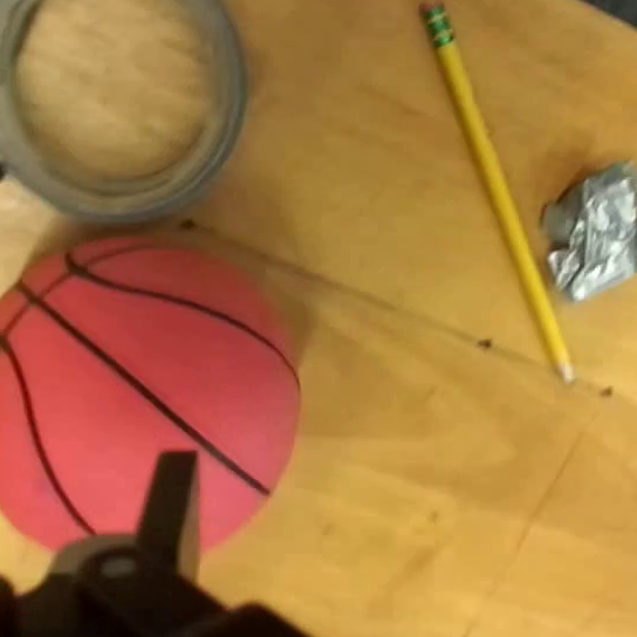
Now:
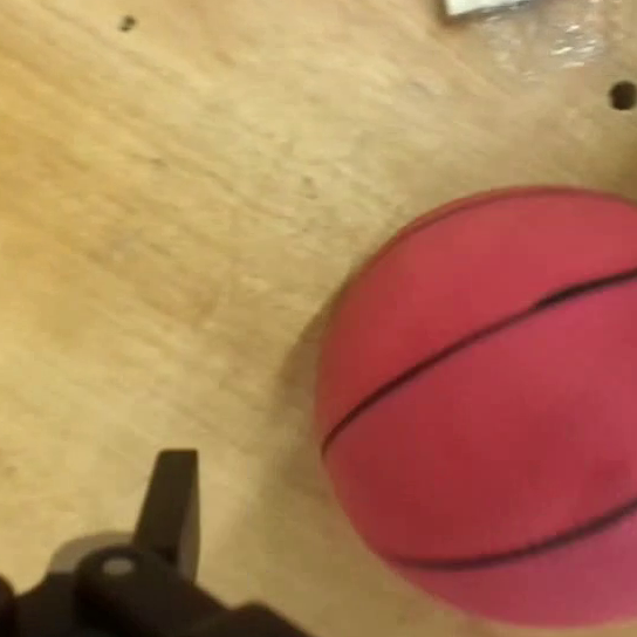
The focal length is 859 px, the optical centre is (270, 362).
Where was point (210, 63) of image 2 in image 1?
out of view
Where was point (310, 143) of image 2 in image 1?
out of view
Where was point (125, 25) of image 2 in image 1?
out of view
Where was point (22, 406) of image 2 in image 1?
out of view
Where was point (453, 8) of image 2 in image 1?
out of view
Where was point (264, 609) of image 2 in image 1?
on the gripper
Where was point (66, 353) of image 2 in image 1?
out of view
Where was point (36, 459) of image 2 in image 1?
out of view
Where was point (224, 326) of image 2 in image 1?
out of view
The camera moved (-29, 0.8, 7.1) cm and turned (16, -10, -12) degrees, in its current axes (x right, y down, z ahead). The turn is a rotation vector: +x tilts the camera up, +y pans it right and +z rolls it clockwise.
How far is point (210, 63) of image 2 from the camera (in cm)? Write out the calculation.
Same point in image 1: out of view, so can't triangulate
Depth by eye: about 29.4 cm
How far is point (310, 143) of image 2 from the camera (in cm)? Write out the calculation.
Same point in image 1: out of view, so can't triangulate
Depth by eye: about 29.5 cm
